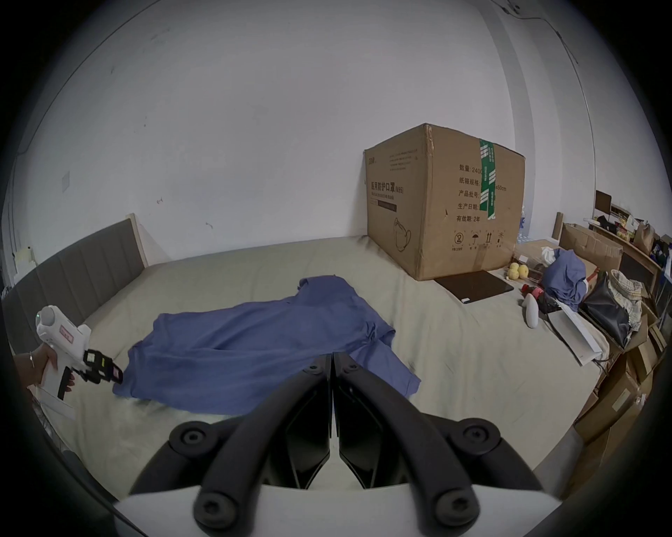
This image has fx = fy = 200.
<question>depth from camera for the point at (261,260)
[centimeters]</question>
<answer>Estimated at 86.0 cm.</answer>
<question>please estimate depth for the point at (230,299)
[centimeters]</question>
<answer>Close to 56.7 cm.</answer>
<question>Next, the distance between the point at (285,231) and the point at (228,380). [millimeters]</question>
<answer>I'd say 896 mm.</answer>
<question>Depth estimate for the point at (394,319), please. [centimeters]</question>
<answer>Maybe 45.7 cm.</answer>
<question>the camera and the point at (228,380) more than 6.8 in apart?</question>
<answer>yes</answer>
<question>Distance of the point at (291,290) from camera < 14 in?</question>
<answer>no</answer>
